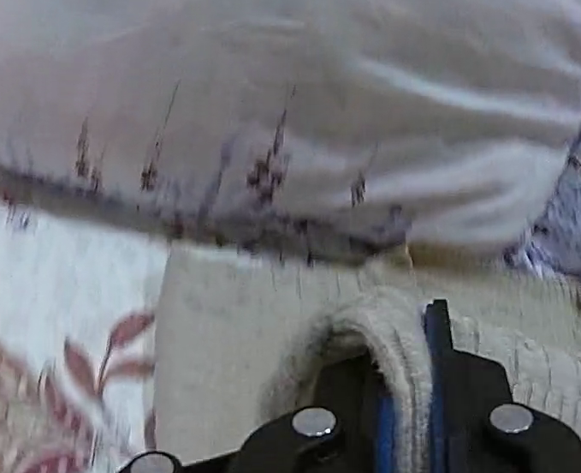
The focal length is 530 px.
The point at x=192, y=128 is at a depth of 26.9 centimetres.
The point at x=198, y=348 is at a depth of 26.4 centimetres.
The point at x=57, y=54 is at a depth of 23.8 centimetres.
